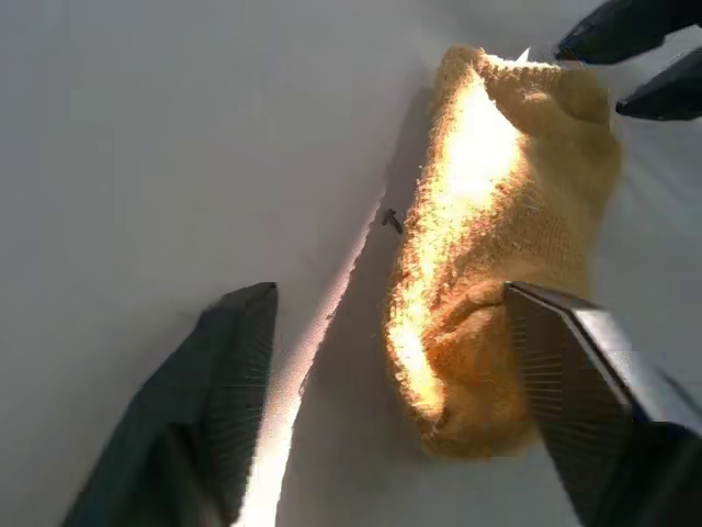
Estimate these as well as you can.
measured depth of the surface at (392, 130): 13.9 cm
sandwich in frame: false
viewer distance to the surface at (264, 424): 9.0 cm
